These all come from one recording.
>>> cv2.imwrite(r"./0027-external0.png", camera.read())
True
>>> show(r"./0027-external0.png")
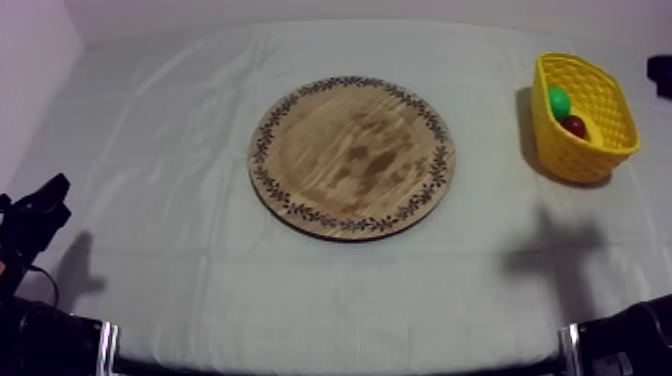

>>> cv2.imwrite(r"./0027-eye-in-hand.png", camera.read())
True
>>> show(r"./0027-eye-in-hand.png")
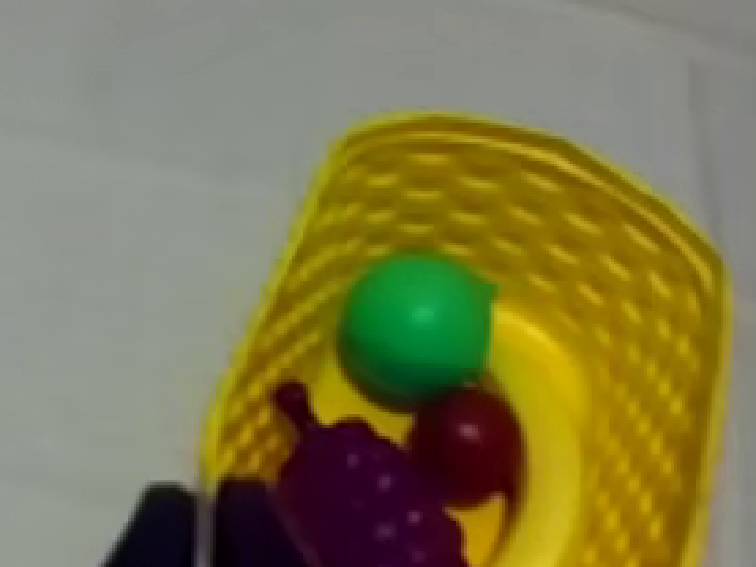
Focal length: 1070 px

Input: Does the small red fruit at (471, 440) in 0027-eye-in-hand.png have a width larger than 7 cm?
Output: nope
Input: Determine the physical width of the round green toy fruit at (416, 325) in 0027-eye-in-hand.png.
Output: roughly 6.2 cm
